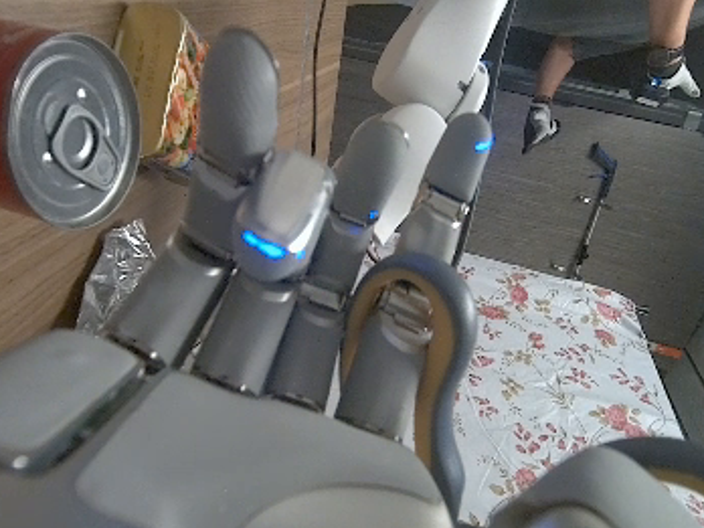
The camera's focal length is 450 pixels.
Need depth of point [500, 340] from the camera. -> around 42.6 in
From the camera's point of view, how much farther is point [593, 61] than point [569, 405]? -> around 36.0 in
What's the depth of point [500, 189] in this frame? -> around 80.7 in
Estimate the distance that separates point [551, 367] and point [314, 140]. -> around 27.7 in
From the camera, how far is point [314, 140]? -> around 33.5 in
